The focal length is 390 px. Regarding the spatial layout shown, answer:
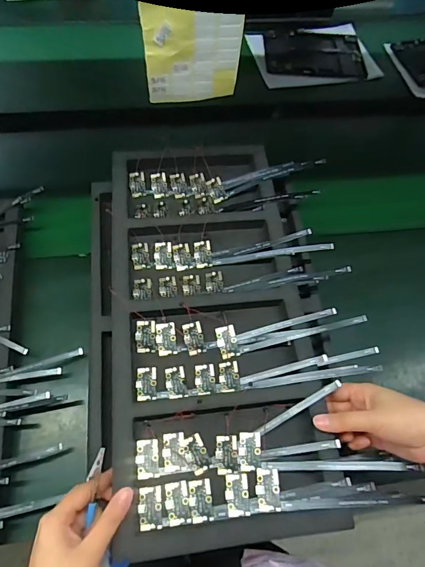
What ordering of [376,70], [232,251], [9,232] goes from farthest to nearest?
[376,70] → [9,232] → [232,251]

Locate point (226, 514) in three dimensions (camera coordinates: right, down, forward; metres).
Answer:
(0.013, 0.223, 0.373)

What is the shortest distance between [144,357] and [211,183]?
266 millimetres

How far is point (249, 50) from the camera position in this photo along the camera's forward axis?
90.3cm

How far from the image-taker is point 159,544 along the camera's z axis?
354mm

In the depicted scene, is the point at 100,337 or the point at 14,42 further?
the point at 14,42

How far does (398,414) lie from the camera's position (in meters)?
0.38

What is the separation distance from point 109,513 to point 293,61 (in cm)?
95.6

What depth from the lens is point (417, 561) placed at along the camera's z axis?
1.12 m

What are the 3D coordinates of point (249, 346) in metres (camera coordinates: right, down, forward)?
(0.042, 0.072, 0.447)

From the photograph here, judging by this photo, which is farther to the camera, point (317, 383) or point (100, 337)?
point (100, 337)

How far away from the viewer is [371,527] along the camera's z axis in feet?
3.86

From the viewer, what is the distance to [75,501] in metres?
0.35

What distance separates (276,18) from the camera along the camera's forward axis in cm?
99.9

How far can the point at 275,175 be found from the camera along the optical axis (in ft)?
1.79

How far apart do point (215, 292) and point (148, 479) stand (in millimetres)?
213

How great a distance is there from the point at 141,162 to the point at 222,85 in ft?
0.63

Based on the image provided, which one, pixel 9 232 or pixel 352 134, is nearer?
pixel 9 232

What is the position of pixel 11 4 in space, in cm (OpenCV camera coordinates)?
(-51.1, -71.2, 98.5)

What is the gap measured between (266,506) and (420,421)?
0.17 m

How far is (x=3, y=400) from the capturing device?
1.692ft

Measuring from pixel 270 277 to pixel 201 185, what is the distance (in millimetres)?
179

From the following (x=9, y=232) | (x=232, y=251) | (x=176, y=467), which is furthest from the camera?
(x=9, y=232)
